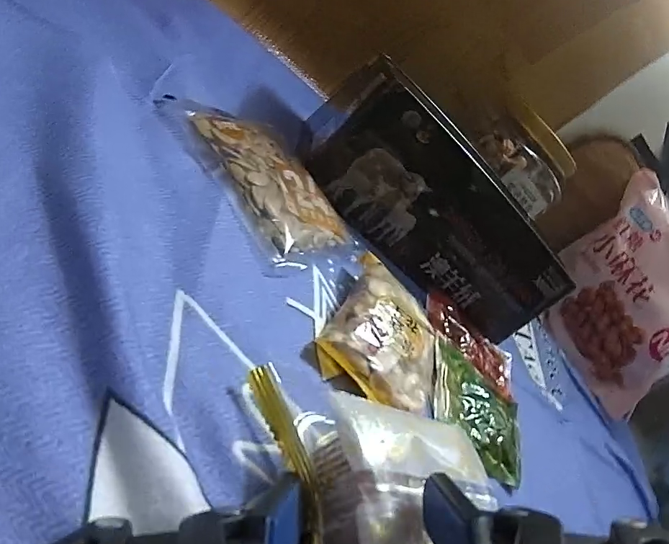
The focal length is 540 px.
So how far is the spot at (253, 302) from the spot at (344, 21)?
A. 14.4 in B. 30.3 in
A
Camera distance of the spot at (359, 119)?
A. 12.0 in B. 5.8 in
A
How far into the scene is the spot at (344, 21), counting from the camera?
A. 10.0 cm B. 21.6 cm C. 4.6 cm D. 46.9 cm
D
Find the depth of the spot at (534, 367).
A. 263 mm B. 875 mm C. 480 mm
C
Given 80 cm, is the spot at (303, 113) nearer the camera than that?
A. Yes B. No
A
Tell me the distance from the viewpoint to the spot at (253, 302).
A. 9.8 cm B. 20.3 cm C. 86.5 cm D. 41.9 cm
B
